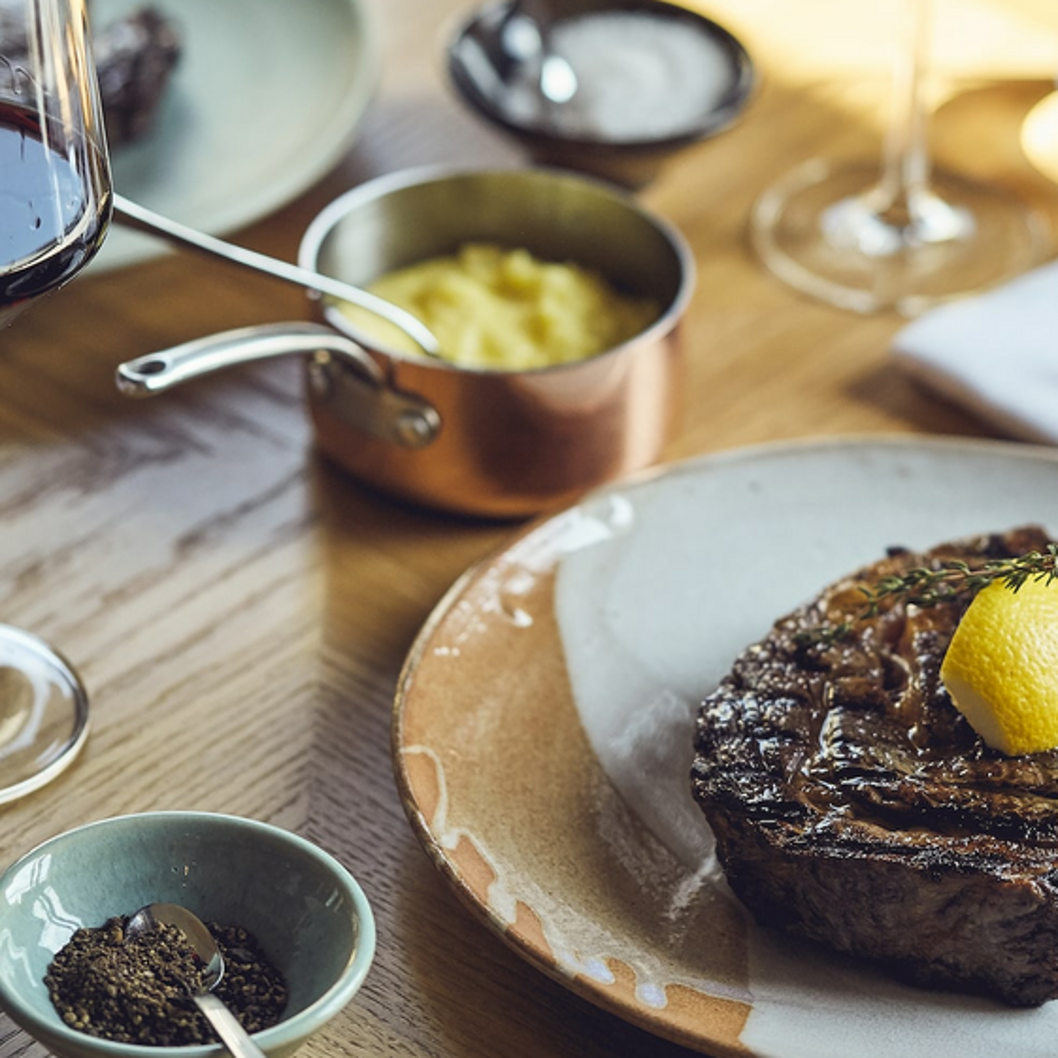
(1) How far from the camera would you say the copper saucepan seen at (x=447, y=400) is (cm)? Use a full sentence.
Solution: The copper saucepan seen at (x=447, y=400) lies at roughly 76.6 cm from the camera.
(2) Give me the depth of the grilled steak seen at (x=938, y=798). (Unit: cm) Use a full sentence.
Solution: In camera coordinates, the grilled steak seen at (x=938, y=798) has a depth of 66.5 cm.
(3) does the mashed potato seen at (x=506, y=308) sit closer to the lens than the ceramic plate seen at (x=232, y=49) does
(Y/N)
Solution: Y
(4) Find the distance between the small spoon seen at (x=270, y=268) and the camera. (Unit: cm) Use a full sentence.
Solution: From the lens, the small spoon seen at (x=270, y=268) is about 76.0 cm away.
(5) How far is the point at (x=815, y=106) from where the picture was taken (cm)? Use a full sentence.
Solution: Along the camera's viewing axis, the point at (x=815, y=106) is 97.6 cm out.
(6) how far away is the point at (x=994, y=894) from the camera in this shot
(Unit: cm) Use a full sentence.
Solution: In camera coordinates, the point at (x=994, y=894) has a depth of 64.6 cm.
